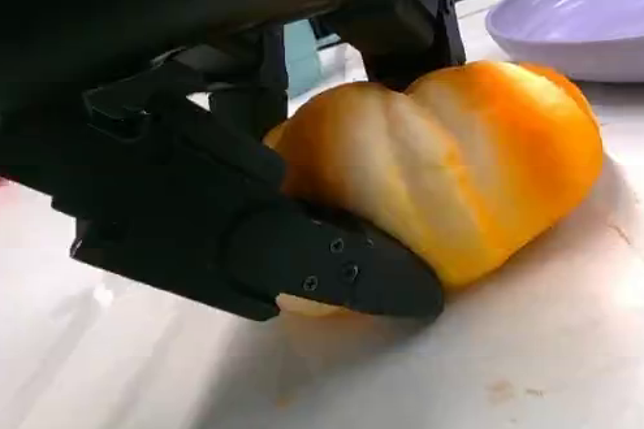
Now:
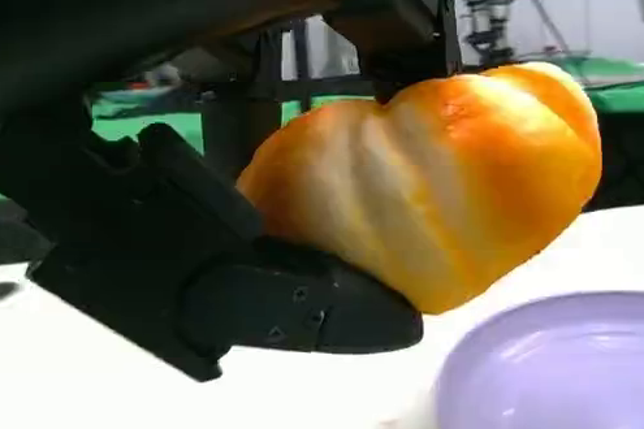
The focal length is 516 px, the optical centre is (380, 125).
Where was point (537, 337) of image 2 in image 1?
out of view
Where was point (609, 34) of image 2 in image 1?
out of view
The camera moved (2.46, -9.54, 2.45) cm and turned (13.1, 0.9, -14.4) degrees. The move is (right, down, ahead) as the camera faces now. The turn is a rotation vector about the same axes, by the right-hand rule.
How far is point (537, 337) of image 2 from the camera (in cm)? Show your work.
In image 1: out of view, so can't triangulate
Depth by eye ~ 28.5 cm
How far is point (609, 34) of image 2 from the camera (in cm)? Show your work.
In image 1: out of view, so can't triangulate
Depth by eye ~ 177.6 cm
